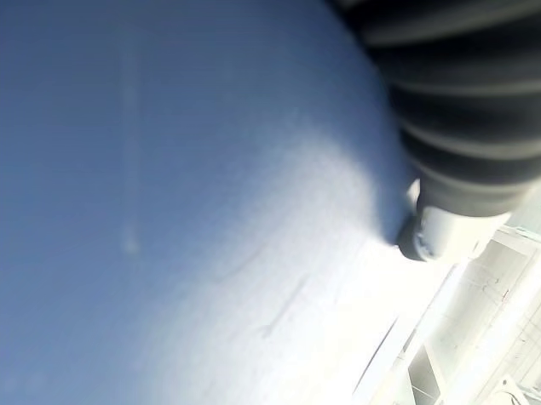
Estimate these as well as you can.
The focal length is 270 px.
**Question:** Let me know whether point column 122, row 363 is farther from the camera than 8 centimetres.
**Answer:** no

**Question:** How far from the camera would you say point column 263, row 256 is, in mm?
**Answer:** 73 millimetres

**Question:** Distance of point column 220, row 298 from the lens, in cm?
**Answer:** 6.9 centimetres

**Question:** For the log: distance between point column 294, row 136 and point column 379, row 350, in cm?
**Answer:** 17.2 centimetres

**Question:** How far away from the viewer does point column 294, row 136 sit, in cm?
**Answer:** 6.6 centimetres

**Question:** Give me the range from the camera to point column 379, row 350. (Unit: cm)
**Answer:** 17.4 centimetres

